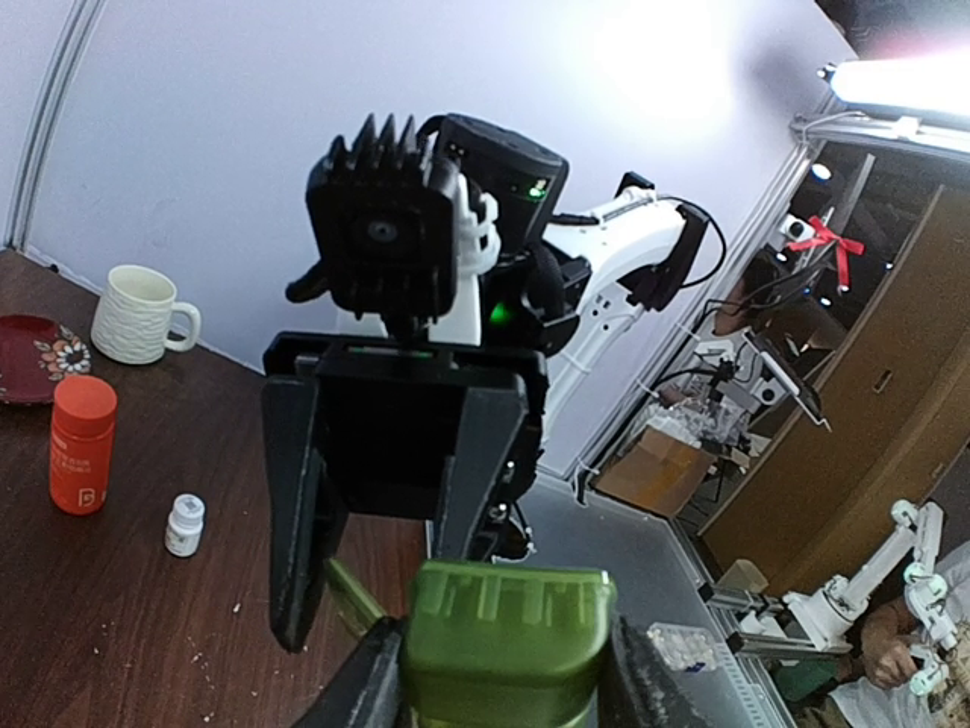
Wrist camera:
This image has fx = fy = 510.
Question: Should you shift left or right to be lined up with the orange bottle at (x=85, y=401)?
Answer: left

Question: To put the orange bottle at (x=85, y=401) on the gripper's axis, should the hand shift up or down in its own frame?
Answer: down

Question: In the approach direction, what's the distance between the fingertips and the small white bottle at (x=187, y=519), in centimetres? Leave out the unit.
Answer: 19.7

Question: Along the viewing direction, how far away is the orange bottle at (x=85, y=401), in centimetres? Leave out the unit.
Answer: 28.8

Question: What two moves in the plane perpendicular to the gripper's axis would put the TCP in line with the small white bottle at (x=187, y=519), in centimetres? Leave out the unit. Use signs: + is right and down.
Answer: -24.6, 15.2

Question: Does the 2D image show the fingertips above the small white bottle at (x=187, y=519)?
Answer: no

